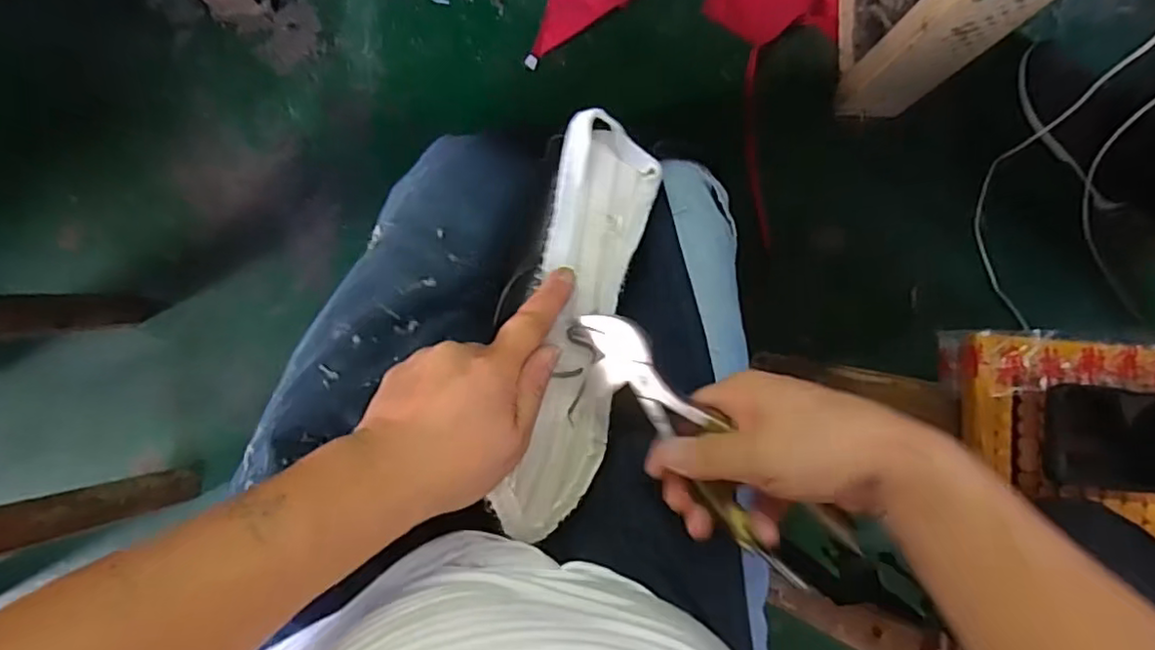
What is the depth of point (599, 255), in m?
0.374
